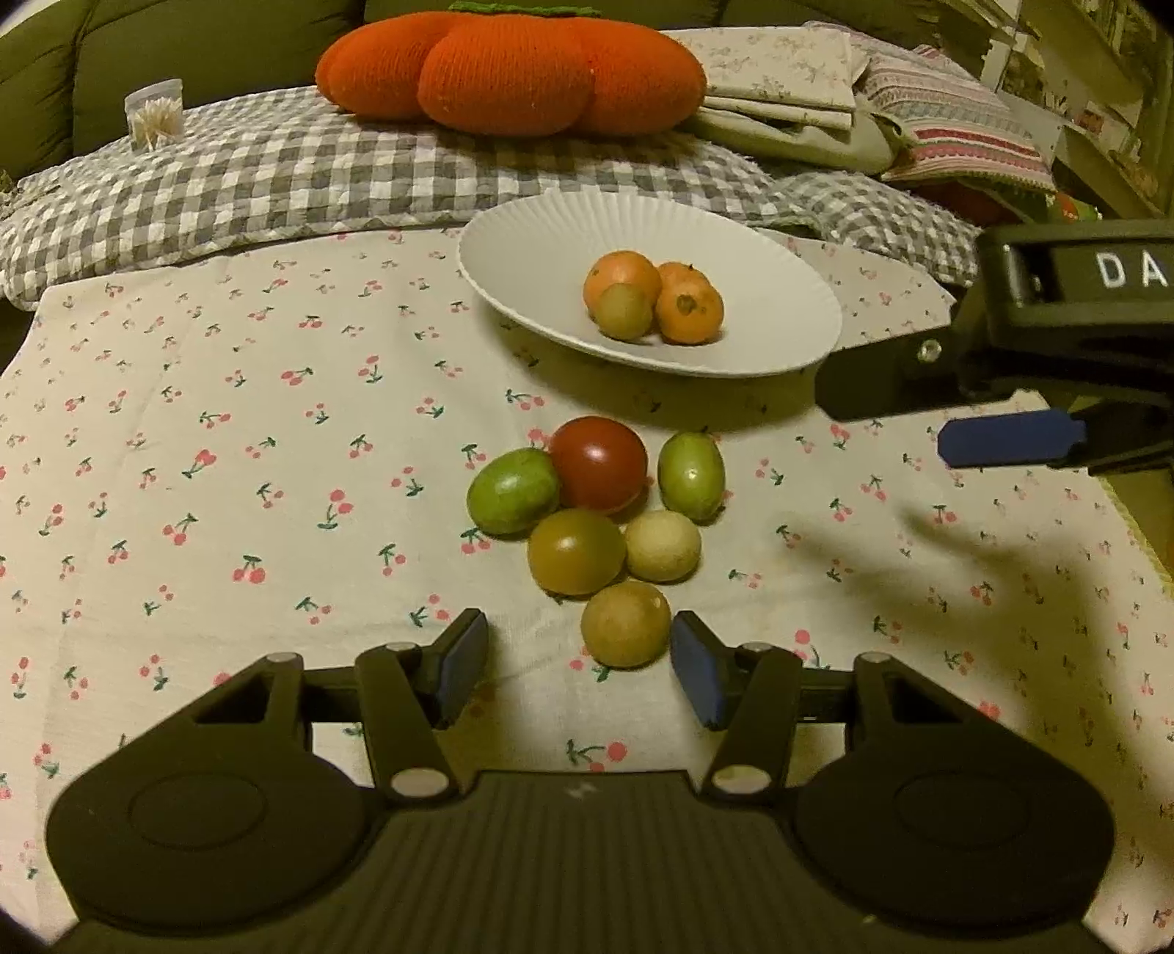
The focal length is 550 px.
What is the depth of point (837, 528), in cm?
21.2
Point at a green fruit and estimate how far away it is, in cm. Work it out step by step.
Pixel: (514, 490)
Opposite edges: (475, 525), (552, 462)
Apparent size = sqrt((552 - 475)**2 + (525 - 462)**2) = 99 px
Real size ~ 3.4 cm
Depth = focal length * real size / apparent size = 550 * 3.4 / 99 = 18.9 cm
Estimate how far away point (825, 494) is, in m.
0.224
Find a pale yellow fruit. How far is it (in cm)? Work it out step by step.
Pixel: (662, 545)
Opposite edges: (626, 547), (701, 547)
Apparent size = 701 - 626 = 75 px
Real size ~ 2.6 cm
Depth = focal length * real size / apparent size = 550 * 2.6 / 75 = 19.1 cm
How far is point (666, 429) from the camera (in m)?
0.240
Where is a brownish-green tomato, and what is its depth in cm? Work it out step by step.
Pixel: (577, 551)
Opposite edges: (527, 553), (626, 553)
Apparent size = 626 - 527 = 99 px
Real size ~ 3.1 cm
Depth = focal length * real size / apparent size = 550 * 3.1 / 99 = 17.2 cm
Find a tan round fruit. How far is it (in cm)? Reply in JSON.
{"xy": [626, 622], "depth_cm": 15.3}
